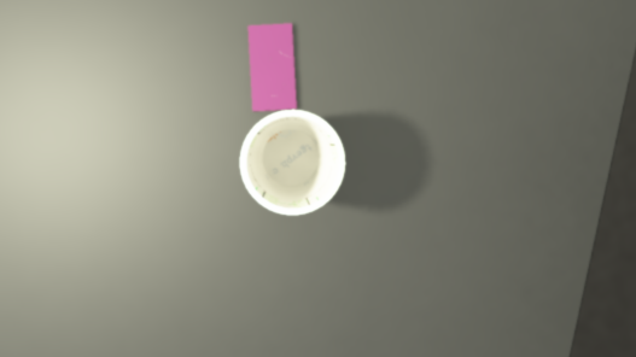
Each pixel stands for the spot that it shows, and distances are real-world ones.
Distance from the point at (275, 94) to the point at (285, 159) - 52 mm
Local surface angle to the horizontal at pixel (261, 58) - 0°
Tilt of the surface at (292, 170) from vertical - 90°
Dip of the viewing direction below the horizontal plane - 85°
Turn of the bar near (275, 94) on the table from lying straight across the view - 87°
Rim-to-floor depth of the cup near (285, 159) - 92 mm
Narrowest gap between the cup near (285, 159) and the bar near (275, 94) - 13 mm
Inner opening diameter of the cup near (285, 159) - 61 mm
